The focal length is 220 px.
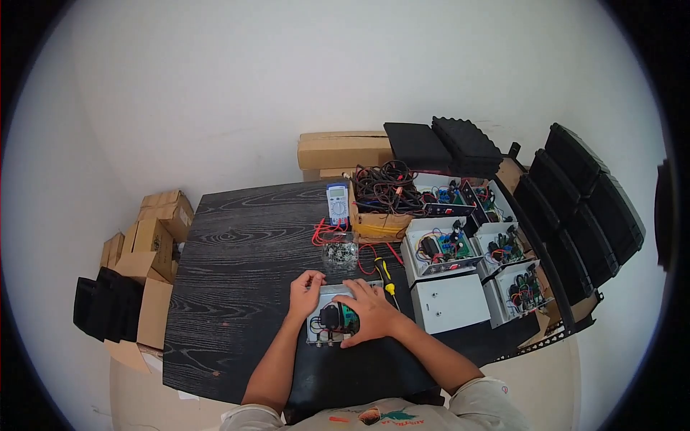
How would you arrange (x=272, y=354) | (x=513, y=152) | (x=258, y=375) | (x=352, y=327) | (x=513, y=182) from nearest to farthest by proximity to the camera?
(x=258, y=375)
(x=272, y=354)
(x=352, y=327)
(x=513, y=182)
(x=513, y=152)

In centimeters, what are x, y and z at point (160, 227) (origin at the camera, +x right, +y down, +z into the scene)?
(-114.1, 7.8, 109.7)

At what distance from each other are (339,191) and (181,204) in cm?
121.7

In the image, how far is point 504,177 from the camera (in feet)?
2.567

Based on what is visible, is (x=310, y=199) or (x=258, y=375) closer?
(x=258, y=375)

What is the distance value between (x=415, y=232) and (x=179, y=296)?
74.7 cm

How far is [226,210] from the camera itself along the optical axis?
0.774m

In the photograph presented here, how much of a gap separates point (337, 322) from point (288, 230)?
340mm

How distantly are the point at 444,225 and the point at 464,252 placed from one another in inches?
4.08

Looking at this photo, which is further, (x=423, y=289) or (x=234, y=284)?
(x=234, y=284)

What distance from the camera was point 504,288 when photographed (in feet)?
1.529

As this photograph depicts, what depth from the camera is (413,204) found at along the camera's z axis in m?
0.570

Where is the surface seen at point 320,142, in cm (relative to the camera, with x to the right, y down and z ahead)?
(-7.6, -36.0, 104.8)

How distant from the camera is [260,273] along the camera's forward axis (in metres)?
0.610

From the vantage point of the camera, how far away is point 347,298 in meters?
0.472

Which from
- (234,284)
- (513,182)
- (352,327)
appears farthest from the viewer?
(513,182)

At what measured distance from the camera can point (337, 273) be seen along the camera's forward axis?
0.613 meters

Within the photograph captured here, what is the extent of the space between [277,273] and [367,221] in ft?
0.989

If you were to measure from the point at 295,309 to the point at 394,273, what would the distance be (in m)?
0.294

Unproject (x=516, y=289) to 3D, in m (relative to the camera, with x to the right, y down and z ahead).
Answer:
(0.509, 0.209, 0.436)

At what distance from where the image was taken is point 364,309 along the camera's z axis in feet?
1.462

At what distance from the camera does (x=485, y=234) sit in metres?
0.572

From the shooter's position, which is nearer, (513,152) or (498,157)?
(498,157)
